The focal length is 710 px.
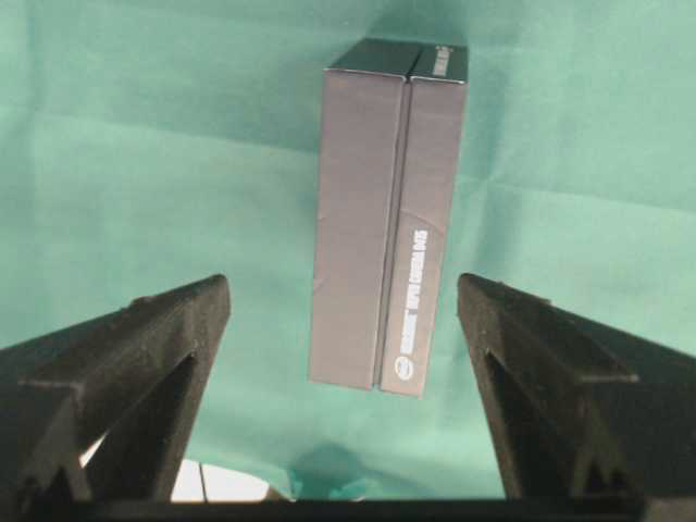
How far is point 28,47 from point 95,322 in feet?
0.965

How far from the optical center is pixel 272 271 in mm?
390

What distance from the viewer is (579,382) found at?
9.9 centimetres

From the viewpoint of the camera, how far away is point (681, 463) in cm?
7.9

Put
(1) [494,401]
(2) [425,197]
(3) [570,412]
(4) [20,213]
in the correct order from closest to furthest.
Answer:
(3) [570,412]
(1) [494,401]
(2) [425,197]
(4) [20,213]

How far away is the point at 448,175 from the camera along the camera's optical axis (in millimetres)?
262

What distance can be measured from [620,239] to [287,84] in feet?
0.608

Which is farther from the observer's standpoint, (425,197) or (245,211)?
(245,211)

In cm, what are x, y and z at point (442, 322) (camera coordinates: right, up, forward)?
(5.5, -2.8, 39.4)

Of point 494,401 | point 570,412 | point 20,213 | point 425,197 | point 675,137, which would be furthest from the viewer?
point 20,213

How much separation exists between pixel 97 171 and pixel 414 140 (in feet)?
0.662

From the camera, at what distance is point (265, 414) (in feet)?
1.419

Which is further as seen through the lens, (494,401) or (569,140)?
(569,140)

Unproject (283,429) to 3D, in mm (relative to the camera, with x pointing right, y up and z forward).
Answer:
(-37, -97, 435)

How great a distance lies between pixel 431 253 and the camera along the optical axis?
27.6 centimetres

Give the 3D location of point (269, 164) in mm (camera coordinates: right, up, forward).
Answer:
(-38, 55, 362)

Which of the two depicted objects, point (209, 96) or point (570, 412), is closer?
point (570, 412)

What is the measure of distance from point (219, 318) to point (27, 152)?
26.9 cm

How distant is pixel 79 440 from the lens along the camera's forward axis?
9.2cm

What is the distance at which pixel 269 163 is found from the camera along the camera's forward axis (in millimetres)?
362

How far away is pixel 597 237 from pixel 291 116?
167 mm

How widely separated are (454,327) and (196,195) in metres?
0.159

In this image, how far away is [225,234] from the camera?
15.08 inches
